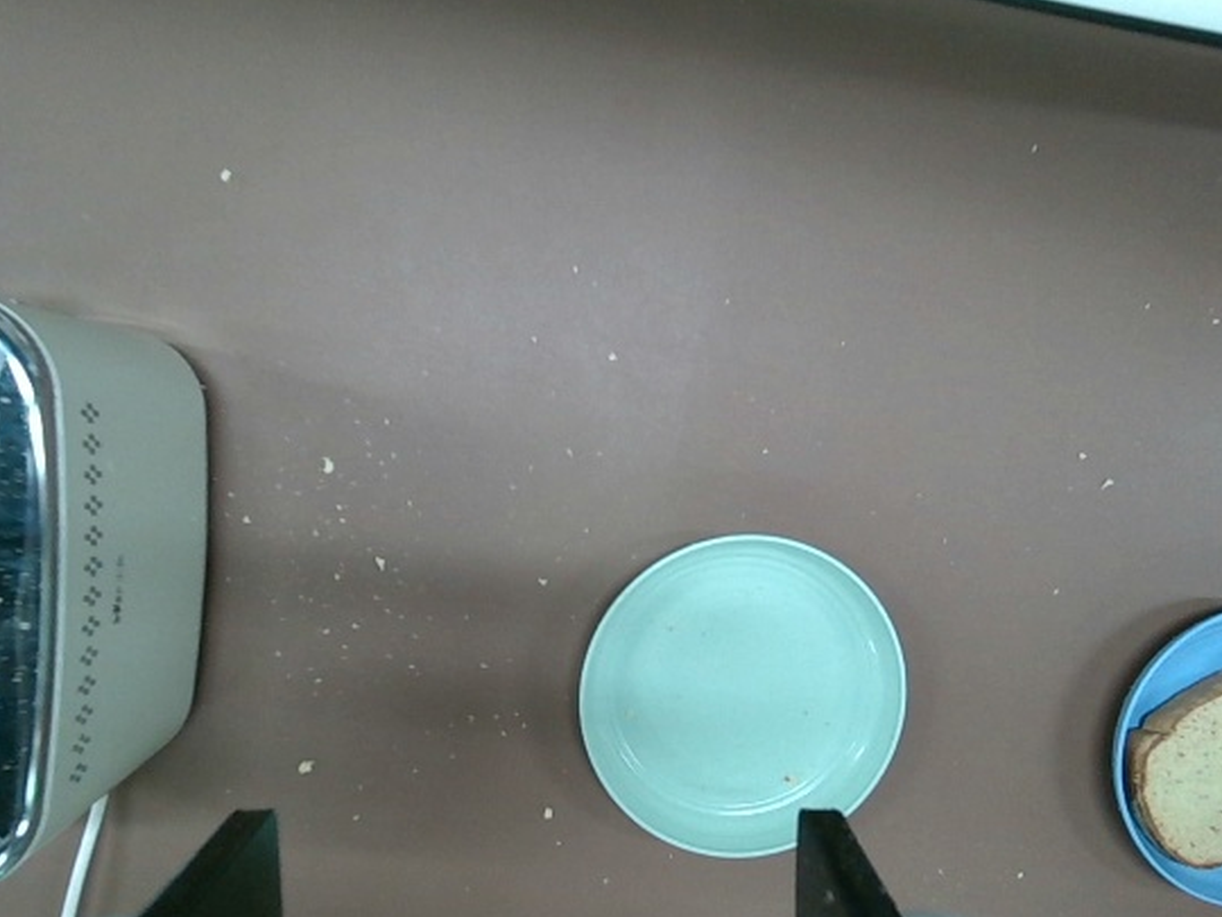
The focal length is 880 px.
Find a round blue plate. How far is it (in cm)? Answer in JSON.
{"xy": [741, 696], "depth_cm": 54.3}
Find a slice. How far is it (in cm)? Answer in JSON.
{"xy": [1218, 759], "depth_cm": 54.5}
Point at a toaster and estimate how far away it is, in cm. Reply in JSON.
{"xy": [32, 435], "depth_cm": 33.5}
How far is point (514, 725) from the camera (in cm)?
54.1
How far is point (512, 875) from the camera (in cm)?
54.8
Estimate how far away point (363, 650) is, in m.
0.531
